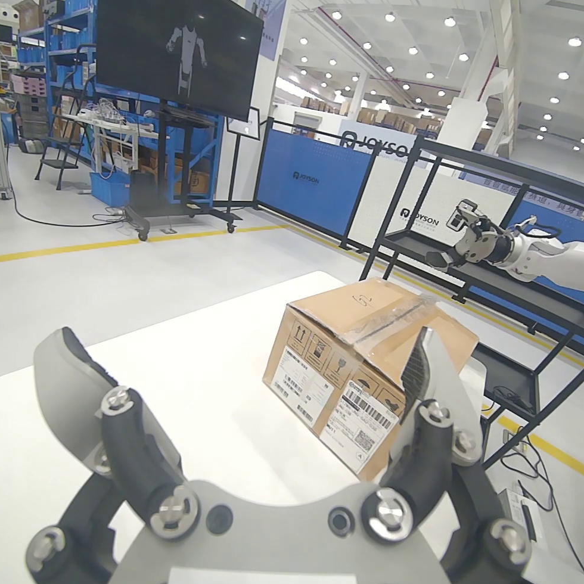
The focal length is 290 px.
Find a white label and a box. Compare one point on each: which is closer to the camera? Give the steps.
White label: at (297, 382), depth ≈ 45.1 cm
Box: at (347, 341), depth ≈ 37.4 cm
Depths: 37.4 < 45.1
Closer: box
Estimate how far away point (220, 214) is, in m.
3.09
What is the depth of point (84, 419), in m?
0.08
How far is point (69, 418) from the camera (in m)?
0.08
